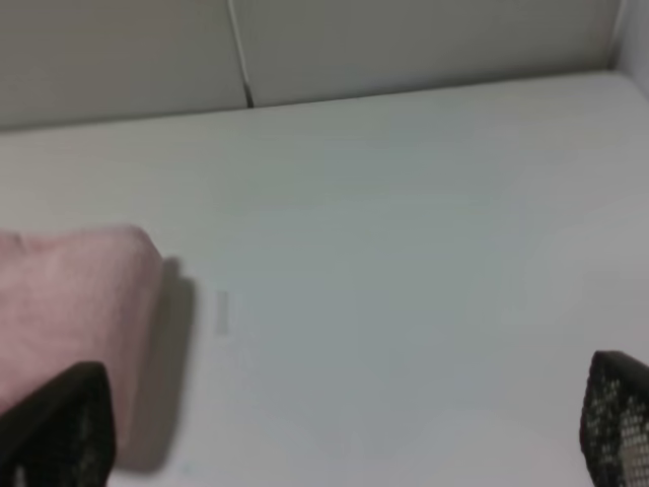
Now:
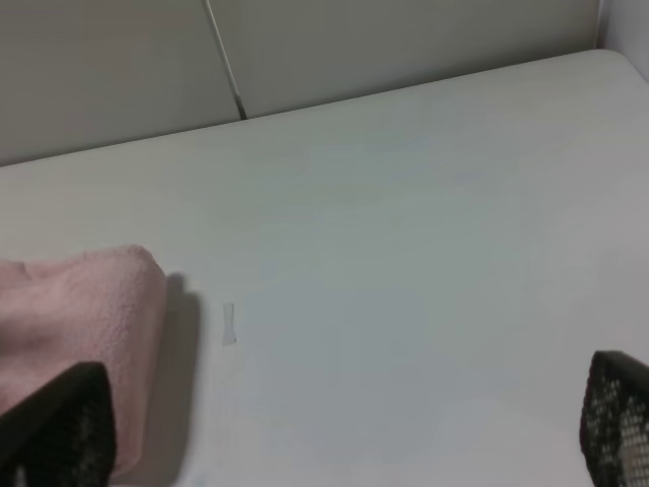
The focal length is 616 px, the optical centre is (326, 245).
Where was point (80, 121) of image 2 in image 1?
[86, 95]
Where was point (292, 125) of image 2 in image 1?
[299, 118]
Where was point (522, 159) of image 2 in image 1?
[525, 174]
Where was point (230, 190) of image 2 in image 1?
[232, 178]
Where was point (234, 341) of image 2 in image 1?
[226, 331]
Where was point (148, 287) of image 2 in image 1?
[144, 270]
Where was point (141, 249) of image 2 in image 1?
[139, 230]
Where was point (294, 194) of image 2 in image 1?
[296, 188]
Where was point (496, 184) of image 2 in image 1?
[497, 196]
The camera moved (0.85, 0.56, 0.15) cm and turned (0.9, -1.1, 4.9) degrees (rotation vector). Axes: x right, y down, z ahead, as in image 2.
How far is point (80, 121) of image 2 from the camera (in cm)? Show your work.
Same point in image 1: (86, 95)
Lens distortion: small
With the camera's turn undone = (86, 95) rotated by (-0.9, 1.1, -4.9) degrees = (89, 127)
Disparity in x = 89 - 80 = 9 px, too small to triangulate
Estimated depth ≈ 70.3 cm
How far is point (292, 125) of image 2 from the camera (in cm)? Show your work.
Same point in image 1: (299, 118)
Lens distortion: small
With the camera's turn undone = (299, 118) rotated by (-0.9, 1.1, -4.9) degrees = (301, 130)
Disparity in x = 301 - 292 = 9 px, too small to triangulate
Estimated depth ≈ 66.6 cm
